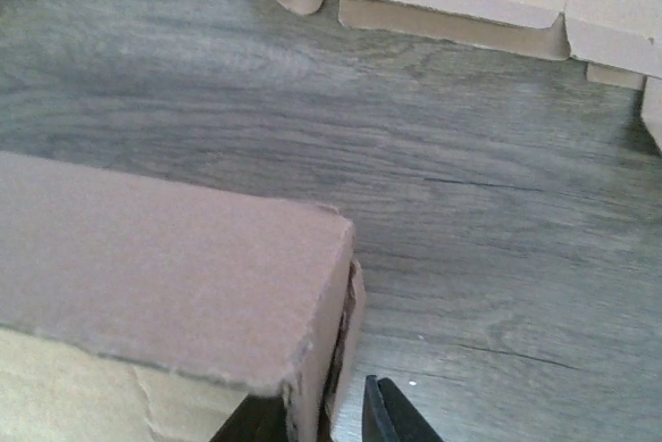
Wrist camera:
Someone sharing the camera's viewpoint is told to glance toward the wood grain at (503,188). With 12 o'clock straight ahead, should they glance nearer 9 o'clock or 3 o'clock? 3 o'clock
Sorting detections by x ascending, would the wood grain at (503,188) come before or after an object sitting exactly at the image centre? after
